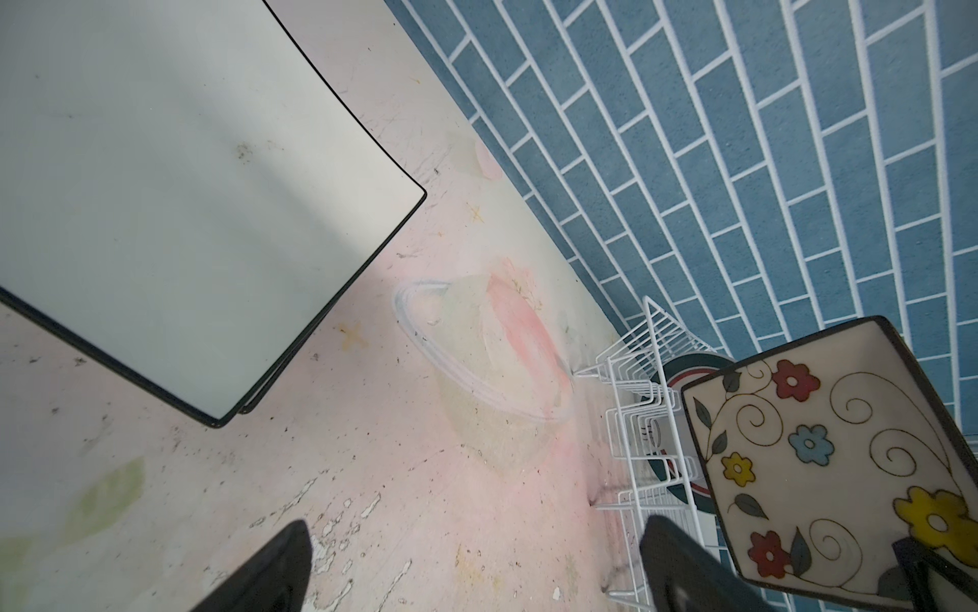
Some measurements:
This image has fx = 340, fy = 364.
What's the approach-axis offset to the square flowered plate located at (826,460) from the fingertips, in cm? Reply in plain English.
To be level with the square flowered plate located at (826,460), the gripper must still advance 19 centimeters.
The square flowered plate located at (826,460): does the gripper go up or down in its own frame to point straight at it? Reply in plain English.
To aim directly at the square flowered plate located at (826,460), the end effector must shift, in its own frame, down.
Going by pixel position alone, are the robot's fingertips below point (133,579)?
No.
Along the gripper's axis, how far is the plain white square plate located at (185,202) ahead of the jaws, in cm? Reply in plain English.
The forward offset of the plain white square plate located at (185,202) from the gripper's fingertips along the gripper's pointing direction is 11 centimeters.
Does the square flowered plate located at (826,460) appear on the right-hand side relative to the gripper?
Yes
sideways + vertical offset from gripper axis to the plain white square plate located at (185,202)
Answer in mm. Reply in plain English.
To center the plain white square plate located at (185,202) on the tool axis, the gripper moves 136 millimeters left and 67 millimeters up.
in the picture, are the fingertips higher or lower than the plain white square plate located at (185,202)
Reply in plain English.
The fingertips are lower in the picture.
